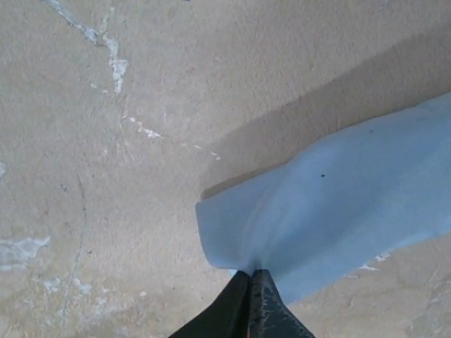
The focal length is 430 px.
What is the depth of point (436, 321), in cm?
21.7
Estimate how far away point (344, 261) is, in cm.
15.7
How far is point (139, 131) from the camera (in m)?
0.172
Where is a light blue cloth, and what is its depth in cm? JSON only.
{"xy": [403, 177], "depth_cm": 14.4}
